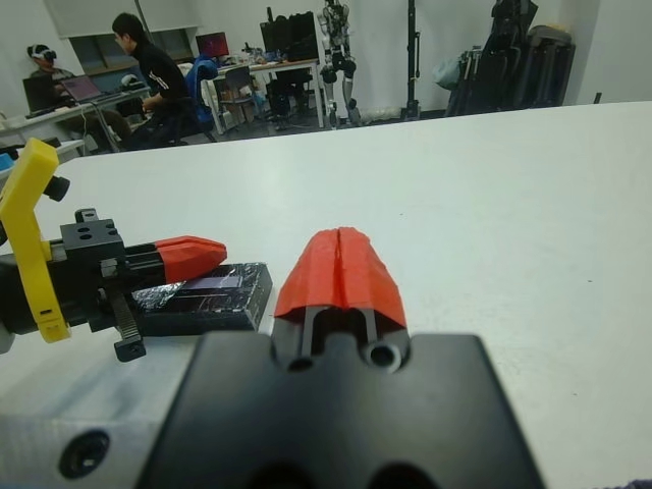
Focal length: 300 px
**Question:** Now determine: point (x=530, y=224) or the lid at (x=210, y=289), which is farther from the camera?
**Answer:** I'd go with point (x=530, y=224).

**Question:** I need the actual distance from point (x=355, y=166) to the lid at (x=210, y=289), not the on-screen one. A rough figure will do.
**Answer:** Somewhere around 29 centimetres.

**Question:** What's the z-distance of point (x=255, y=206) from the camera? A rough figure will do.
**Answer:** 37 centimetres or so.

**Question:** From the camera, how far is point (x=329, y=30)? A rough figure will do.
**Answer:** I'd say 250 centimetres.

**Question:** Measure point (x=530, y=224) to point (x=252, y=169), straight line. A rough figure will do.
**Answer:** roughly 38 centimetres

